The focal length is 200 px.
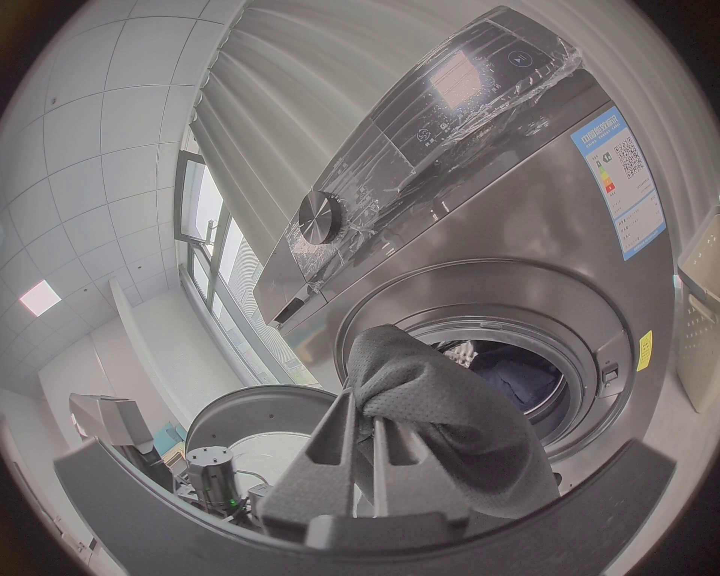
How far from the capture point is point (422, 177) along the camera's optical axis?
139 millimetres

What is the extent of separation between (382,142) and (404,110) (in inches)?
1.31

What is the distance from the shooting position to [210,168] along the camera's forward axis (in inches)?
44.97

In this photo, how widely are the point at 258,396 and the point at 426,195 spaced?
1.256 ft

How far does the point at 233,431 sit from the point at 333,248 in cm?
36.5

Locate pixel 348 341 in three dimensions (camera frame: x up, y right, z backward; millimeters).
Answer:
(-83, -19, -294)

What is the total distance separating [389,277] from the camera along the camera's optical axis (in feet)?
0.667

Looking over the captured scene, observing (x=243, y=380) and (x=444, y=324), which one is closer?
(x=444, y=324)

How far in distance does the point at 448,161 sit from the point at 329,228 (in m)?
0.126

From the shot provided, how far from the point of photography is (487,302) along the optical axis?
0.168m

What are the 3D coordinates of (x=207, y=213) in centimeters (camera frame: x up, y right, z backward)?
(89.0, -183.7, -186.7)

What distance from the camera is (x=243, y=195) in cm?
104.5

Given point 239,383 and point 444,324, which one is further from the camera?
point 239,383

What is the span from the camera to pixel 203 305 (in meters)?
2.896

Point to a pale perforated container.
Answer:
(700, 321)

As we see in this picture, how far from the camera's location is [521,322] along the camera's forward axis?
15.6cm

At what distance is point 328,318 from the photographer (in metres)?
0.286
